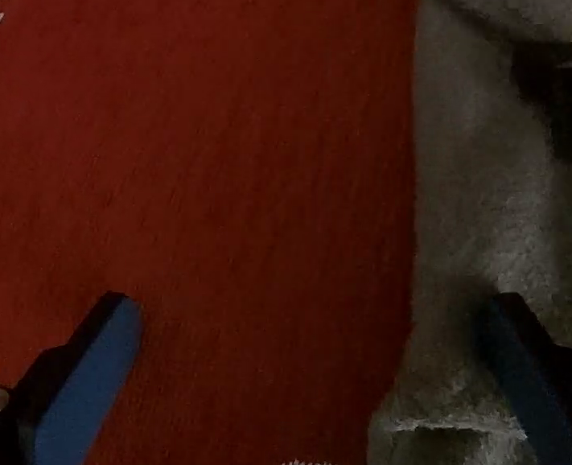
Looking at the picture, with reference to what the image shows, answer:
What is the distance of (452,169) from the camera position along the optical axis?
0.12 meters

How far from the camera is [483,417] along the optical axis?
98 mm

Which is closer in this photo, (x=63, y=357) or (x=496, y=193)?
(x=63, y=357)

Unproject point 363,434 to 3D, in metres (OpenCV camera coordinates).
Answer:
(0.018, 0.050, 0.113)

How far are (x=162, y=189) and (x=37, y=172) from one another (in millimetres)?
41

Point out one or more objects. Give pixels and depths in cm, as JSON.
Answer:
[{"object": "small grey terry cloth", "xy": [571, 258], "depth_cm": 11.4}]

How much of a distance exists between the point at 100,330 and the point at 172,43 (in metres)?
0.10

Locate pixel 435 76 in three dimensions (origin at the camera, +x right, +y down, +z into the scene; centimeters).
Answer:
(4.3, -4.5, 13.4)

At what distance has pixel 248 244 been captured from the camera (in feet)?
0.42

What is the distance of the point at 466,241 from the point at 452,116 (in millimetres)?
37

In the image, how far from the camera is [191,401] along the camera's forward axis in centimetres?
11.6

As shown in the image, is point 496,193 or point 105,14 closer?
point 496,193

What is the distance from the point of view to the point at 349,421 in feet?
0.37

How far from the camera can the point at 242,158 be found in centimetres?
13.5

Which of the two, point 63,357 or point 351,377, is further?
point 351,377

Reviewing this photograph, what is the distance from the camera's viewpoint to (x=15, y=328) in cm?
12.1

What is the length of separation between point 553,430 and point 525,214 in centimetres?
5.9

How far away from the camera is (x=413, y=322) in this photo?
0.11m
